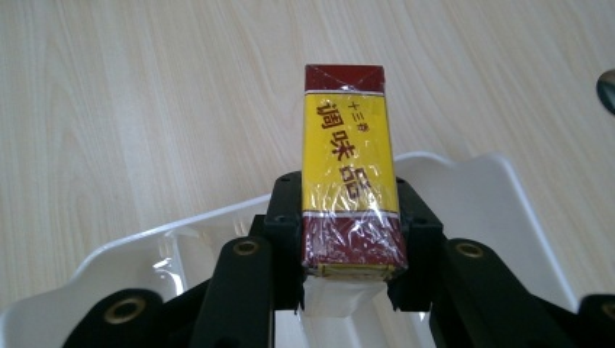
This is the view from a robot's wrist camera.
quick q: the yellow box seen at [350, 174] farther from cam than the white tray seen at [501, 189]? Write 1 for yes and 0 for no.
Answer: 0
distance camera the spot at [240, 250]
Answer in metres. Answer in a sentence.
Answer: The spot at [240, 250] has a depth from the camera of 0.073 m.
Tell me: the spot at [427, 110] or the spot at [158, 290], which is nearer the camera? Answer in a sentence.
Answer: Looking at the spot at [427, 110] and the spot at [158, 290], the camera sits closer to the spot at [158, 290].
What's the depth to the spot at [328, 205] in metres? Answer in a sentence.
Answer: The distance between the lens and the spot at [328, 205] is 0.076 m.
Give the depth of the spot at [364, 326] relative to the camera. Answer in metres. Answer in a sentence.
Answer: The spot at [364, 326] has a depth from the camera of 0.216 m.
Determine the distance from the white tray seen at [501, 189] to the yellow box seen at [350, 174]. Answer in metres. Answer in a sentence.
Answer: The distance separating the white tray seen at [501, 189] and the yellow box seen at [350, 174] is roughly 0.118 m.
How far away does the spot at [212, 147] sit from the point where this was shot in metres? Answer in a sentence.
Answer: Seen from the camera, the spot at [212, 147] lies at a depth of 0.241 m.
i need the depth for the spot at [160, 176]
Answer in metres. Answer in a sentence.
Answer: The spot at [160, 176] appears at a camera distance of 0.235 m.
